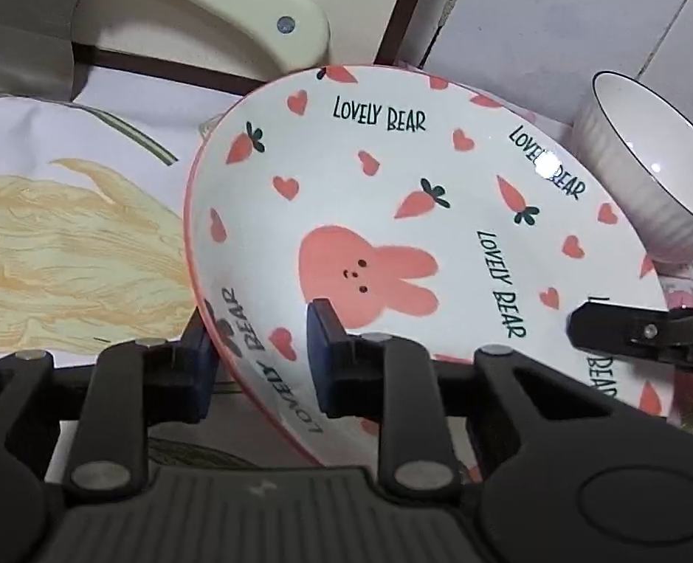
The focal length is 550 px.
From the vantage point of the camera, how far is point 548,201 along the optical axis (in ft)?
0.817

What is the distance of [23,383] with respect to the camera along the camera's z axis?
0.263 ft

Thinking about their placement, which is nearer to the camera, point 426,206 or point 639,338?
point 639,338

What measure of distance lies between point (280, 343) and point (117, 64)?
0.149 meters

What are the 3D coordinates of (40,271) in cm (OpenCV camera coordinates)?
(-9.6, -0.1, 15.6)

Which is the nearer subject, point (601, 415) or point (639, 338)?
point (601, 415)

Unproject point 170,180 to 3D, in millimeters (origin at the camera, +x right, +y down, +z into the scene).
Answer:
(-65, -37, 195)

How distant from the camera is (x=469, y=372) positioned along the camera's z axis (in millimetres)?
105

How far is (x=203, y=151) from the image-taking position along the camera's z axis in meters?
0.167

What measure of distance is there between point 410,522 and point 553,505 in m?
0.017

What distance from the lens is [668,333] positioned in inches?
6.75

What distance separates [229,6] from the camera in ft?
0.612

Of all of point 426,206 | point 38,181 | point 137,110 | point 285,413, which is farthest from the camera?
point 426,206

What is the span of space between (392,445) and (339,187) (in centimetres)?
15.5

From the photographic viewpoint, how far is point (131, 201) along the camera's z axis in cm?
18.3

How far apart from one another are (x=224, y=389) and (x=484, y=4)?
0.247 metres

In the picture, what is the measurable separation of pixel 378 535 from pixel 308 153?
0.176 meters

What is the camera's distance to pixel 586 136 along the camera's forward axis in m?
0.251

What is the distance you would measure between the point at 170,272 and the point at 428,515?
0.450ft

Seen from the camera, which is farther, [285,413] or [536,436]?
[285,413]

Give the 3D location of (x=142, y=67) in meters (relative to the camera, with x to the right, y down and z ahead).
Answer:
(-0.090, -0.095, 0.220)

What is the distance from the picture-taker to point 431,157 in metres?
0.246

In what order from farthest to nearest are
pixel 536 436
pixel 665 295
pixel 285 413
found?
pixel 665 295 > pixel 285 413 > pixel 536 436
